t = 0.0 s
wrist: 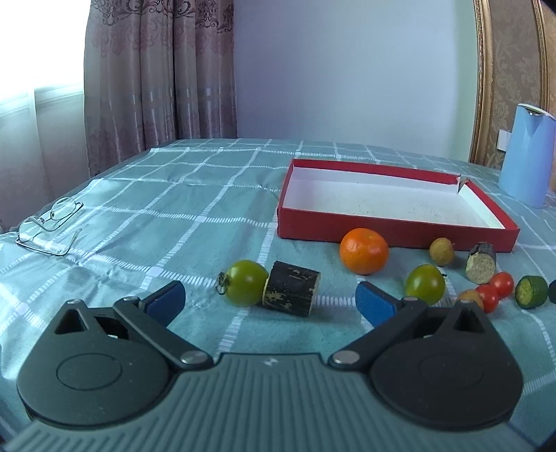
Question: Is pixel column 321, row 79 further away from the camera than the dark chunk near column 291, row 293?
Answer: yes

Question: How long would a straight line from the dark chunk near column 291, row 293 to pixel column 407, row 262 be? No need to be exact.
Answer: 13 cm

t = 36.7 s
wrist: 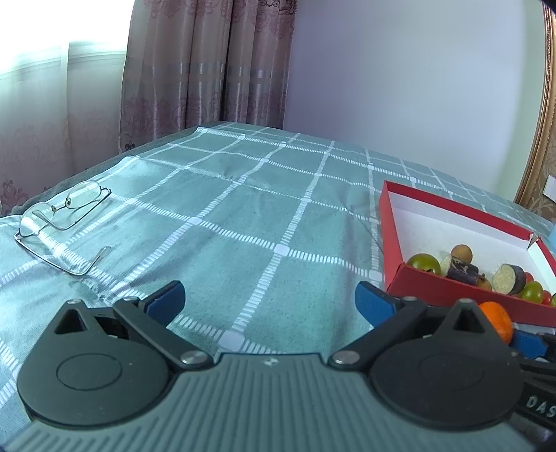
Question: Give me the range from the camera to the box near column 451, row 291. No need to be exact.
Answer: 16 cm

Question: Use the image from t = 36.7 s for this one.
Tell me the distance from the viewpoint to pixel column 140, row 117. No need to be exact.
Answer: 69 cm

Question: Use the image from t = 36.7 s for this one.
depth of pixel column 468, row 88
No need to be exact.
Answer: 74 cm

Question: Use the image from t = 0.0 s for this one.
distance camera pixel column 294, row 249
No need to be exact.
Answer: 25 cm

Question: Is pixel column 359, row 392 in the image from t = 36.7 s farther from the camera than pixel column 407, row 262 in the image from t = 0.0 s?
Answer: no

